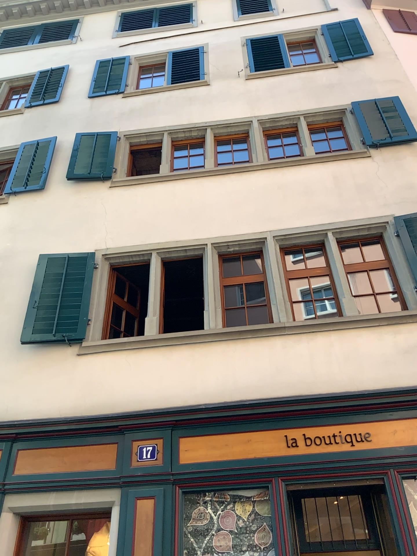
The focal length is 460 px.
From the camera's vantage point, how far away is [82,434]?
15.7ft

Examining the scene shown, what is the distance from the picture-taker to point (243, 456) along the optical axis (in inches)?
176

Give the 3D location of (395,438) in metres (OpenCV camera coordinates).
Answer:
(1.74, 1.52, 4.35)

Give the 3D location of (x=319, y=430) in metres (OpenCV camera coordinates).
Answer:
(1.06, 1.48, 4.49)

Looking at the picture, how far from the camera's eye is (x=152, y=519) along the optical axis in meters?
4.28

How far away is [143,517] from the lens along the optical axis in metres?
4.29

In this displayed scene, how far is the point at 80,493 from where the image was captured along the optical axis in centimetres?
452

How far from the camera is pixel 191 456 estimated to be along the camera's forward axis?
4.54 metres

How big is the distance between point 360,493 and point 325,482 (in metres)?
0.31

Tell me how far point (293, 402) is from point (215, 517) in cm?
131

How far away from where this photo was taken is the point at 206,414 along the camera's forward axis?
15.5 feet

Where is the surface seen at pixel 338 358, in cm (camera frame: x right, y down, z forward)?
(137, 87, 492)

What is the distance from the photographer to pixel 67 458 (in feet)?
15.6

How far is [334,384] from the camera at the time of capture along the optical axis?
4719mm
